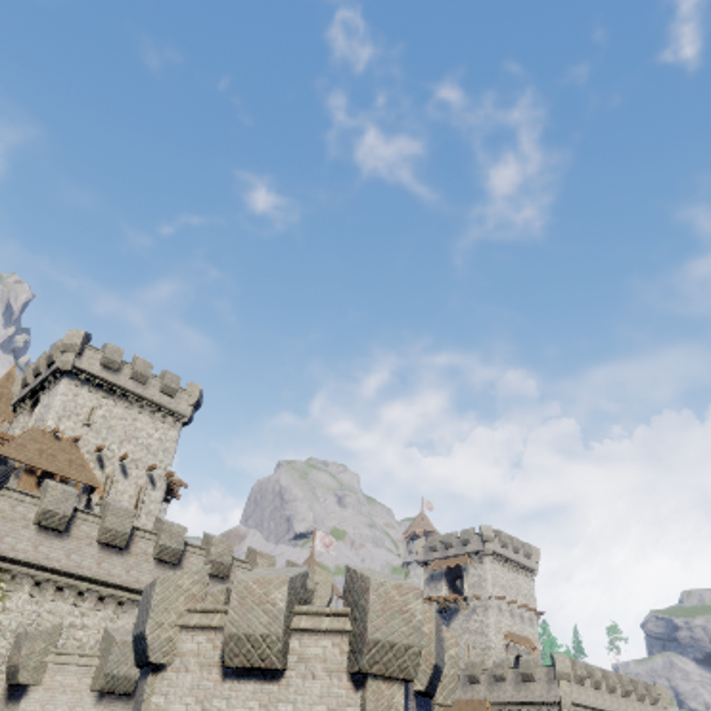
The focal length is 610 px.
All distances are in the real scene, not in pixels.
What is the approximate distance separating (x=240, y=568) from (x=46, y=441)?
16.5 m

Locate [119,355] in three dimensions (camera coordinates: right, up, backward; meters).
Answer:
(-17.97, -0.22, -46.38)

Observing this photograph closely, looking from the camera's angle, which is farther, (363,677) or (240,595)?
(240,595)

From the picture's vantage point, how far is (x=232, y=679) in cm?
1342

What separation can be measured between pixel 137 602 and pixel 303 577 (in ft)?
62.5

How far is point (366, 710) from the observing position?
40.4ft

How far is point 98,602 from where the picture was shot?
28.5 m

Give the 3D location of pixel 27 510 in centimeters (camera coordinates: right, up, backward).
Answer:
(-1469, -707, -2743)

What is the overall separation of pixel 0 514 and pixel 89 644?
23.2ft

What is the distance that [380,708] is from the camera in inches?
490

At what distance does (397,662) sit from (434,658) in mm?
2277

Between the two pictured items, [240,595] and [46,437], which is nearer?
[240,595]

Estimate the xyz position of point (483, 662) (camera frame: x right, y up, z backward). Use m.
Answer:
(12.62, -30.57, -61.71)

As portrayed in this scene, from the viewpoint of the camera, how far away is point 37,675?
23.6m

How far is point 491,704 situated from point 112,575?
44.5m

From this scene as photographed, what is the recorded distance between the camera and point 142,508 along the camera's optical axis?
44.5m

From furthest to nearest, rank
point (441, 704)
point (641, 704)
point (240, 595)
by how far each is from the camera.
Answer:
point (641, 704) > point (441, 704) > point (240, 595)

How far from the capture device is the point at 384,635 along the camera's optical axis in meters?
12.8

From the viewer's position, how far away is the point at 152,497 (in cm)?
4538

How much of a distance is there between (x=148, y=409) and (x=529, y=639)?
173ft

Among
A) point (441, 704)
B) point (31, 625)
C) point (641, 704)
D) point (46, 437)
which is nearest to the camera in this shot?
point (441, 704)

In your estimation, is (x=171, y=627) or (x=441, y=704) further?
(x=441, y=704)

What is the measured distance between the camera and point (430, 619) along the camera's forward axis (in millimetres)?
15236
